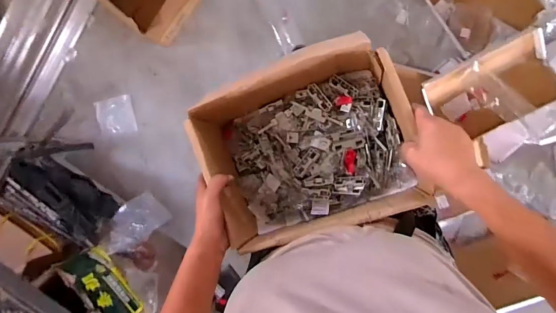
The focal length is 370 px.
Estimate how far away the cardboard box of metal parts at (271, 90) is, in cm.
58.5
